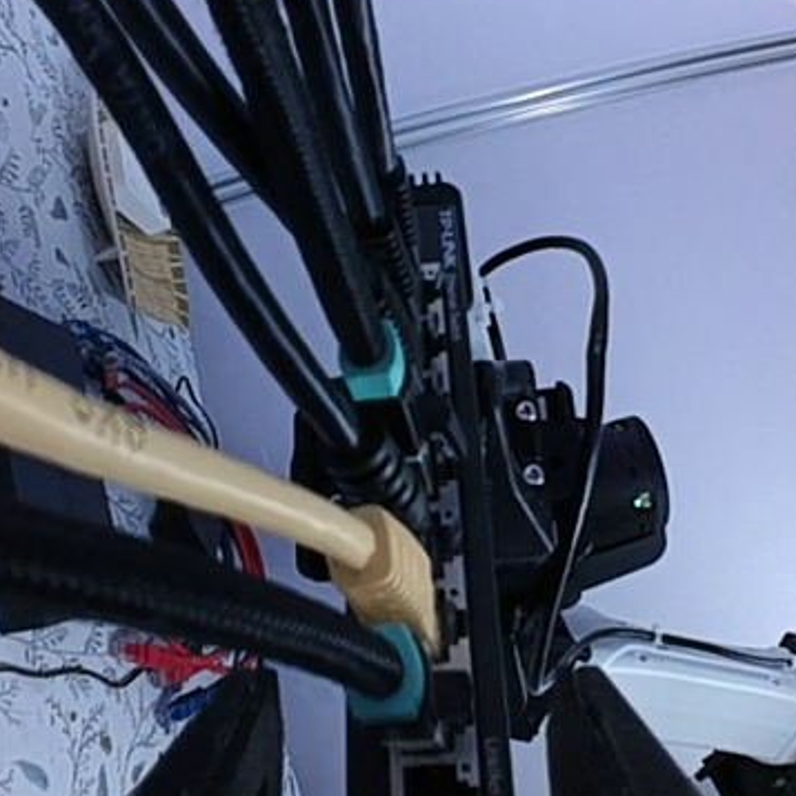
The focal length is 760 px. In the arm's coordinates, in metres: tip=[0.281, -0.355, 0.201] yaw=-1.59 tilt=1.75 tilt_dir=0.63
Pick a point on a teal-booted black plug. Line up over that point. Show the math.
Teal-booted black plug: at (403, 708)
Going straight down, the gripper lands at: (415, 698)
Offset right in the image ≈ -0.004 m
Offset up in the image ≈ -0.018 m
Image right, in the arm's axes = (cos(yaw), sin(yaw)) = (cos(-1.59), sin(-1.59)) = (-0.019, -1.000)
Image up, in the arm's axes = (-sin(yaw), cos(yaw)) = (1.000, -0.019)
Move = offset right × image right + offset up × image up = -0.004 × (-0.019, -1.000) + (-0.018) × (1.000, -0.019) = (-0.018, 0.004) m
Goal = tip + move = (0.281, -0.355) + (-0.018, 0.004) = (0.263, -0.351) m
Length of the move = √((-0.018)² + 0.004²) = 0.018 m
Lined up before moving (within 0.02 m)? 0.018 < 0.02, so yes
